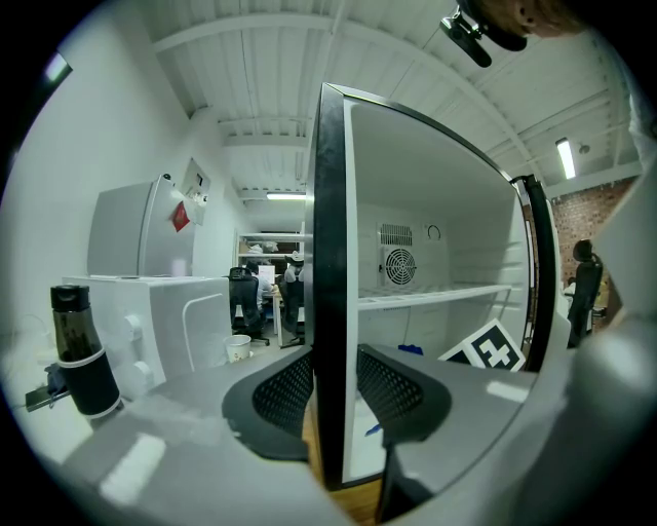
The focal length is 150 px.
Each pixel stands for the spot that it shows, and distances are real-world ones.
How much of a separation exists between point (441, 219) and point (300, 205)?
3.723m

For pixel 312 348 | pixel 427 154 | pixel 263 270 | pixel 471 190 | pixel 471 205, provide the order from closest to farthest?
pixel 312 348
pixel 427 154
pixel 471 190
pixel 471 205
pixel 263 270

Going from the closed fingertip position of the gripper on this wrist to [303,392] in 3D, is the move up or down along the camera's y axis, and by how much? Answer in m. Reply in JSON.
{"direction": "down", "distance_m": 0.025}

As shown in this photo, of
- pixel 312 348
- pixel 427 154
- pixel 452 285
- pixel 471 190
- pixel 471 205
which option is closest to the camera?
pixel 312 348

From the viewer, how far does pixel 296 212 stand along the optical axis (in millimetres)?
3654

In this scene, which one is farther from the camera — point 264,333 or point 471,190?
point 264,333

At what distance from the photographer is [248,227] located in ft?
11.439

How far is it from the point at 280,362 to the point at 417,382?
6.5 cm

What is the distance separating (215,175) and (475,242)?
257.4 centimetres

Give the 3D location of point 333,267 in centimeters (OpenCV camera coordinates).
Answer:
(-0.1, 0.1, 9.8)

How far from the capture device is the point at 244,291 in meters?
1.809

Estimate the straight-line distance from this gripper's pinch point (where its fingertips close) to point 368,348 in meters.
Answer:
0.022

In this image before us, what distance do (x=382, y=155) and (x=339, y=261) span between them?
0.148 metres

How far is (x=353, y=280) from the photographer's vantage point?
10.0cm

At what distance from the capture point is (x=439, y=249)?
1.214ft

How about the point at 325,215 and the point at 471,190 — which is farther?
the point at 471,190

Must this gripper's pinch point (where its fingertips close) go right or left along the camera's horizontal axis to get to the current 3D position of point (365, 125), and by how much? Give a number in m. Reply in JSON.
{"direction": "right", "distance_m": 0.025}

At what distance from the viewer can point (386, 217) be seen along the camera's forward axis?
340mm

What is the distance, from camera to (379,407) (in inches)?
2.73

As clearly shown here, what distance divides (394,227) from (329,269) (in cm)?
30.1

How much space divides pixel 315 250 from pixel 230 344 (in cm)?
42.4

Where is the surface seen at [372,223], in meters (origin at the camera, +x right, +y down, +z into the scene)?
(0.083, -0.096, 0.332)

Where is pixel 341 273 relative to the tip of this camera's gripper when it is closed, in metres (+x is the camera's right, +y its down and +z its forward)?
(-0.004, -0.049, -0.012)

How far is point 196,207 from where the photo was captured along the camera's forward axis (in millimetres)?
1295

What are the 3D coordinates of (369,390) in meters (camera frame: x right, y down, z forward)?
(0.022, 0.078, 0.081)

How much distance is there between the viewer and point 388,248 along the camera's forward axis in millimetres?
330

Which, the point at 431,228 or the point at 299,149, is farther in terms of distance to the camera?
the point at 299,149
